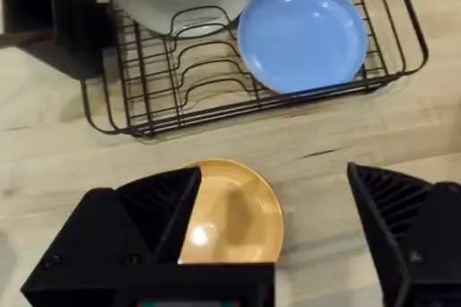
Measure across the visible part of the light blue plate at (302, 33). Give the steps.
Physical size ≈ 17.8 cm
Edges: (238, 39), (366, 39)
Size in pixels = 366 - 238 = 128 px
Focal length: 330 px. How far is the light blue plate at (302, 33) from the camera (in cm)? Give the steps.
Distance from the camera = focal length * physical size / size in pixels = 330 * 17.8 / 128 = 45.9 cm
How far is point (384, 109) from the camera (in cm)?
48.0
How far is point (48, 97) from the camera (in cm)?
44.8
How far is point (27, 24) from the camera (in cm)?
36.2
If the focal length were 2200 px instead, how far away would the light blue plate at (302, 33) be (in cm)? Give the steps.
Distance from the camera = focal length * physical size / size in pixels = 2200 * 17.8 / 128 = 305.9 cm
